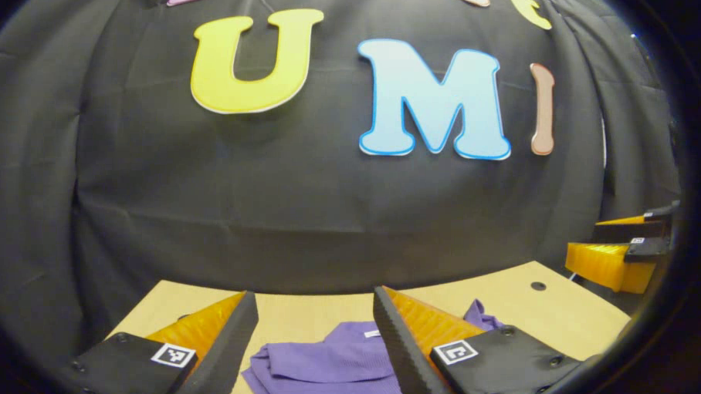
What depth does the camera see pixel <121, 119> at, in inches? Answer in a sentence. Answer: The image puts pixel <121, 119> at a depth of 17.7 in.
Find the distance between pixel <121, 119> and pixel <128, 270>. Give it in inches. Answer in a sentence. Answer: Pixel <128, 270> lies at a distance from pixel <121, 119> of about 21.3 in.
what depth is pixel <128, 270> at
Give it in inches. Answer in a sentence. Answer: The image puts pixel <128, 270> at a depth of 20.0 in.
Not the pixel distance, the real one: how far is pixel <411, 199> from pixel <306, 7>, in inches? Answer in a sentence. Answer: The straight-line distance between pixel <411, 199> and pixel <306, 7> is 25.5 in.
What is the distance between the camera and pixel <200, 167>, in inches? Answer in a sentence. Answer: Pixel <200, 167> appears at a camera distance of 19.6 in.
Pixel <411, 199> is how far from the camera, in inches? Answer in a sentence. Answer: Pixel <411, 199> has a depth from the camera of 21.8 in.
